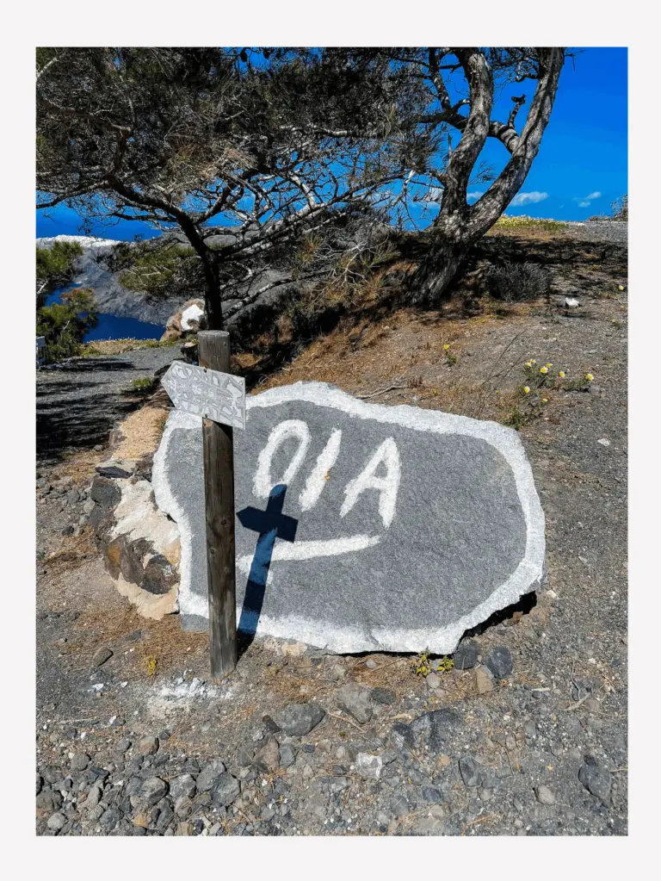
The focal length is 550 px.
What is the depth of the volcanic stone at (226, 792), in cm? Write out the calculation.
Edges: (234, 777), (215, 805)
Actual size ≈ 17.9 cm
Size in the image = √((234 - 215)² + (805 - 777)²) = 34 px
Depth = focal length × actual size / size in the image = 550 × 17.9 / 34 = 289.6 cm
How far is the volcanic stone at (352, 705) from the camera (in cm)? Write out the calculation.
Edges: (337, 689), (371, 716)
Actual size ≈ 26.0 cm
Size in the image = √((371 - 337)² + (716 - 689)²) = 43 px
Depth = focal length × actual size / size in the image = 550 × 26.0 / 43 = 332.6 cm
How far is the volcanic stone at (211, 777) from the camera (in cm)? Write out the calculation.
Edges: (221, 761), (197, 789)
Actual size ≈ 19.7 cm
Size in the image = √((221 - 197)² + (789 - 761)²) = 37 px
Depth = focal length × actual size / size in the image = 550 × 19.7 / 37 = 292.8 cm
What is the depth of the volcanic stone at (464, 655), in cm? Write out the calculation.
Edges: (466, 640), (466, 670)
Actual size ≈ 19.2 cm
Size in the image = 670 - 640 = 30 px
Depth = focal length × actual size / size in the image = 550 × 19.2 / 30 = 352.0 cm
